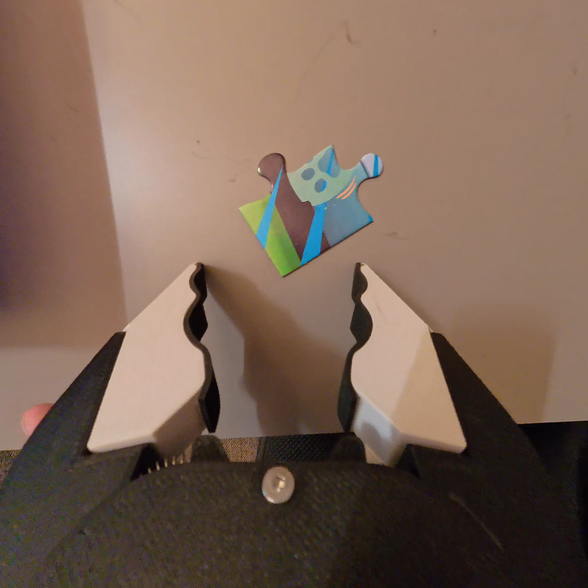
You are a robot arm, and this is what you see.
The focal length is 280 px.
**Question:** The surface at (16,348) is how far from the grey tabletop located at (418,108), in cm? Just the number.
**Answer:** 25.2

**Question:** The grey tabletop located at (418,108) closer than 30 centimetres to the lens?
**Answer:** Yes.

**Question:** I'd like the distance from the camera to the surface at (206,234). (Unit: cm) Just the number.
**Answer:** 14.7

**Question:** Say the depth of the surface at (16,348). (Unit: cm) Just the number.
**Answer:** 15.0

